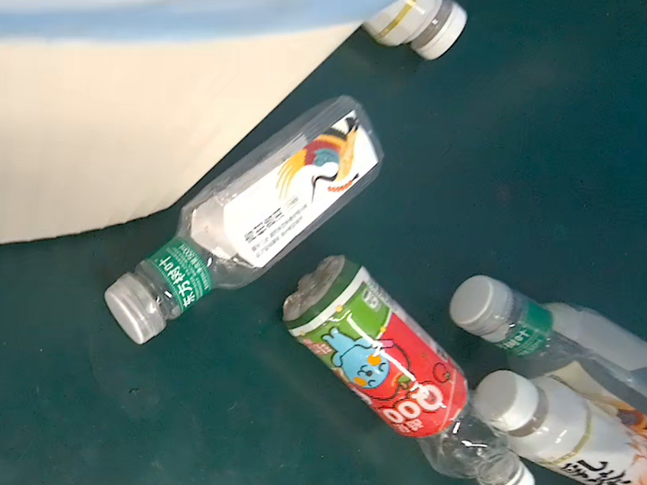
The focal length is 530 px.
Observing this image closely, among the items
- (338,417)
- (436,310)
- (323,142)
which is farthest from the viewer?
(436,310)

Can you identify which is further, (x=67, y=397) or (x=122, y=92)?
(x=67, y=397)

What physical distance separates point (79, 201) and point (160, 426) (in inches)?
5.94

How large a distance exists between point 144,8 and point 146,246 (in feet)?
0.823

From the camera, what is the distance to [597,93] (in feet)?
2.169

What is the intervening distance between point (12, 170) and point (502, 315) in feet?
1.208

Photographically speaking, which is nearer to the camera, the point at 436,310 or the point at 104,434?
the point at 104,434

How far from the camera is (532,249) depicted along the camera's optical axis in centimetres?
55.4

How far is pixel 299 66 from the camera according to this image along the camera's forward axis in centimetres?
22.5

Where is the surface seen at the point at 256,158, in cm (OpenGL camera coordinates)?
(-4.5, 4.9, -34.3)

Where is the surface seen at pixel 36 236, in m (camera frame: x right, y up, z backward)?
(-0.173, 0.005, -0.289)

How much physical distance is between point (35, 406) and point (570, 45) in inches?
24.27

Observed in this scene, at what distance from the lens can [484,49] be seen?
58.7 cm

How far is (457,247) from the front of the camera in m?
0.504

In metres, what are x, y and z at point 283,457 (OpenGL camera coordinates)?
(-0.029, -0.141, -0.365)

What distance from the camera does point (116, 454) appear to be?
0.986 ft

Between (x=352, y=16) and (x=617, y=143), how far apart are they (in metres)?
0.562

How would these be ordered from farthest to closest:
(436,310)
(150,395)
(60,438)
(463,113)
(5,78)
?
(463,113), (436,310), (150,395), (60,438), (5,78)

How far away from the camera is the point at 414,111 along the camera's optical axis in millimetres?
518

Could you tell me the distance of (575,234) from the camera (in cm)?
59.1

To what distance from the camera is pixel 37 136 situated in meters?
0.172

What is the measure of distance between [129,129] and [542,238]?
451 mm
